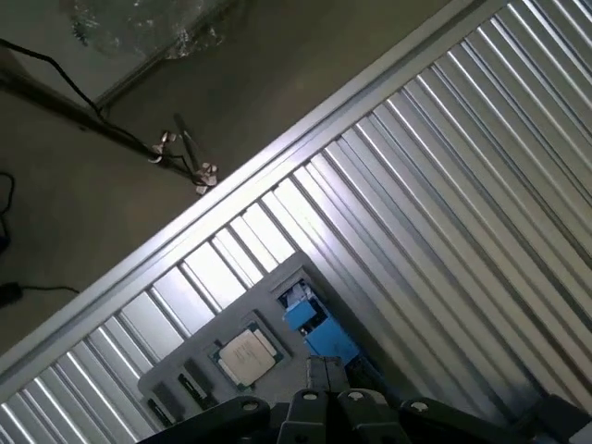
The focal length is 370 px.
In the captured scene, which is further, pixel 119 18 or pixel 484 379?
pixel 119 18

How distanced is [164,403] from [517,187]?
0.393m

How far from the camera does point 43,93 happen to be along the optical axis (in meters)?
0.294

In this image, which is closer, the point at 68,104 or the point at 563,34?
the point at 68,104

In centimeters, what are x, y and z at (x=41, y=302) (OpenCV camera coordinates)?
(-82.9, 24.7, 117.4)

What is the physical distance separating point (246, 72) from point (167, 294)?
1.029m

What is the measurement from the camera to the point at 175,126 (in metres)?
1.198

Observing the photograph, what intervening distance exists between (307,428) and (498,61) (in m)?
0.408

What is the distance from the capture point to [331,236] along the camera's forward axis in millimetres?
357

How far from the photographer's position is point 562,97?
1.193 feet

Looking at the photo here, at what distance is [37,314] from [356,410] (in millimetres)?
1393

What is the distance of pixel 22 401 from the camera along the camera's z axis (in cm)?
35.2

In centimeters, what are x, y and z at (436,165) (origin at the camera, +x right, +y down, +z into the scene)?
(14.0, -6.1, 36.2)

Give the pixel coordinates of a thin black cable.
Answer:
(66, 77)

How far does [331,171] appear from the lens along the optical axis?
36.0 centimetres

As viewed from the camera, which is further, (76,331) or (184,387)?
(76,331)

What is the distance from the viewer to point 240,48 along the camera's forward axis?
3.974 feet

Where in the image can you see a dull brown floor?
(83, 212)

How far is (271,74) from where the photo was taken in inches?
47.49
